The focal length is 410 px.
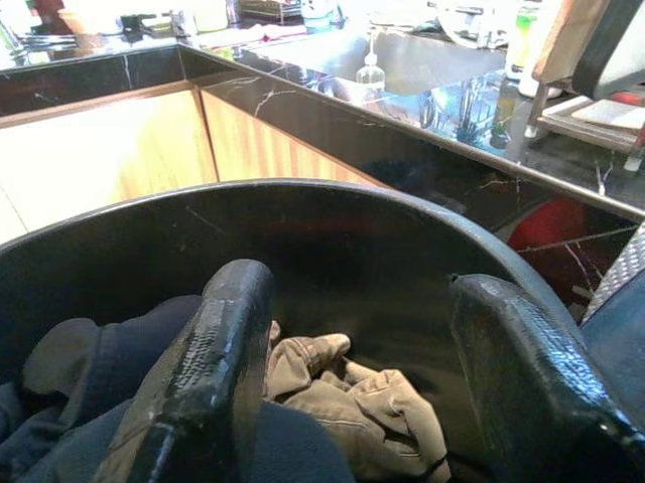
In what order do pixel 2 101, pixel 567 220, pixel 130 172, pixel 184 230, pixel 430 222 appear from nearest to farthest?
pixel 430 222
pixel 184 230
pixel 567 220
pixel 2 101
pixel 130 172

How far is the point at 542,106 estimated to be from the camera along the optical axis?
0.435 meters

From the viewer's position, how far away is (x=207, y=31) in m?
1.192

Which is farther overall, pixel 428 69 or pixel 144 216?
pixel 428 69

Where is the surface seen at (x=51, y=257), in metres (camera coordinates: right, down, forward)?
(-0.161, 0.009, 0.239)

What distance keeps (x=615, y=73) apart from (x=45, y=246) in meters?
0.422

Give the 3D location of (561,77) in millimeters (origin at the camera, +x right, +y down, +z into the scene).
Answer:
(221, -154, 382)

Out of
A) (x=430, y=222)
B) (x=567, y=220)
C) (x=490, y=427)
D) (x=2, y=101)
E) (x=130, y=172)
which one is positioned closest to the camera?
(x=490, y=427)

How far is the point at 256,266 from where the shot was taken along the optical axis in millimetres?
97

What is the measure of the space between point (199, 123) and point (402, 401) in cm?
113.3

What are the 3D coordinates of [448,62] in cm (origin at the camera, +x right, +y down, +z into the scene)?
(30.0, -43.8, 99.7)

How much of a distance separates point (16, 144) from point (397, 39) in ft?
3.326

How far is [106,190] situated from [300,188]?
105.9 cm

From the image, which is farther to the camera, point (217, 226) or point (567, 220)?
point (567, 220)

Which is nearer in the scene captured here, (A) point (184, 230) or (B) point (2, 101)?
(A) point (184, 230)

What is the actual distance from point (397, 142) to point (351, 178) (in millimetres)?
157

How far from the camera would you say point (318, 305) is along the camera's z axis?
0.307m

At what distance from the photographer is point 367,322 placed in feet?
0.958

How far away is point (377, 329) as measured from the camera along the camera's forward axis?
28.8 cm

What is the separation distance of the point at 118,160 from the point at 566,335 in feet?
4.071

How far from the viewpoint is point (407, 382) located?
0.261 meters

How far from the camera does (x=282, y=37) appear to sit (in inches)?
42.78

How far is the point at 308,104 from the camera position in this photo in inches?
27.51
